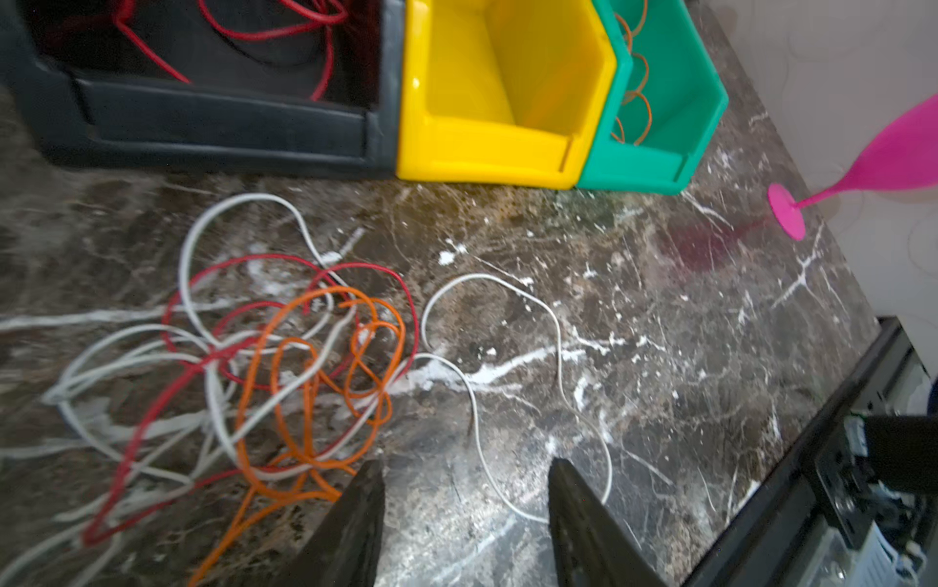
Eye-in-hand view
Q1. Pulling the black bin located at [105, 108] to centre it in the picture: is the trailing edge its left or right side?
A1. Left

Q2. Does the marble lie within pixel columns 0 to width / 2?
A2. No

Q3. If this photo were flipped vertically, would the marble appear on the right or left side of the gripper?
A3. Right

